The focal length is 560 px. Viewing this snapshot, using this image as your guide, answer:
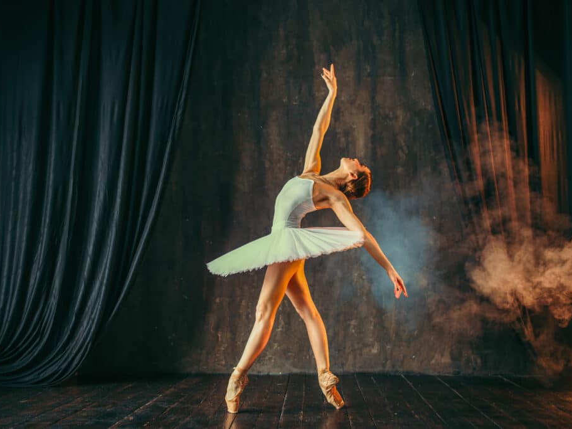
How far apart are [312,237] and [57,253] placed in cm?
195

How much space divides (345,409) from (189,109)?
8.08ft

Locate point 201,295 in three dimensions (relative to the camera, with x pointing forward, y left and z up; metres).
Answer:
(4.07, 0.62, -0.59)

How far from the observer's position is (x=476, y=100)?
150 inches

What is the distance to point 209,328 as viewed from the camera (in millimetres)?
4038

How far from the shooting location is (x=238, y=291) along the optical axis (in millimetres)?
4055

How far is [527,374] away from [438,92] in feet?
6.71

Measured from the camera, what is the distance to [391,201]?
4.03 metres

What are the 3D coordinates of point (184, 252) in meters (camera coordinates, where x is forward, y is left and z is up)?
(4.10, 0.74, -0.28)

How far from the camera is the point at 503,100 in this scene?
12.4 ft

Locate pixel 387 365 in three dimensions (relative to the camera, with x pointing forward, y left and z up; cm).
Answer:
(393, -72, -107)

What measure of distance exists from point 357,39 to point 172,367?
2.76 meters

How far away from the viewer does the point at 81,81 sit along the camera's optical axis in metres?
3.82

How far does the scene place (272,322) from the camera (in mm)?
2757

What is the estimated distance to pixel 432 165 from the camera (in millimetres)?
4050

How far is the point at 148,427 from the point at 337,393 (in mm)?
952

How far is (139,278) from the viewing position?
13.4 ft

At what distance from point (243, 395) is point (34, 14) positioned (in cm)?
296
